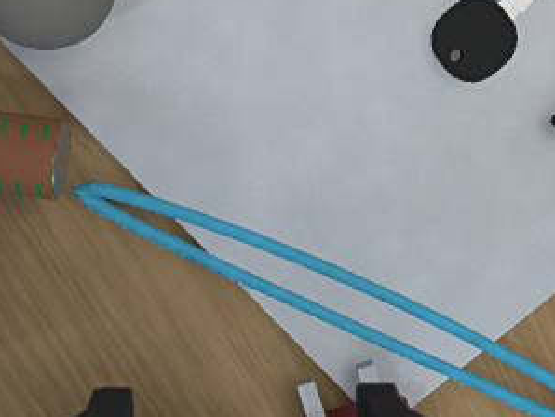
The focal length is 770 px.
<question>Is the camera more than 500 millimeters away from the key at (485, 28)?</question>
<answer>no</answer>
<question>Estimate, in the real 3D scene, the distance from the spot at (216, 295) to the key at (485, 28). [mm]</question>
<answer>129</answer>
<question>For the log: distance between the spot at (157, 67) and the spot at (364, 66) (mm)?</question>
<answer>68</answer>
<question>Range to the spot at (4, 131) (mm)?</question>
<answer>232</answer>
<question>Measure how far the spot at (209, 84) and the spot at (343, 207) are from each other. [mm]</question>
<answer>62</answer>
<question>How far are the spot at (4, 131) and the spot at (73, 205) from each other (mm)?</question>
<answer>42</answer>
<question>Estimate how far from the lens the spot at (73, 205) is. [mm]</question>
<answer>265</answer>
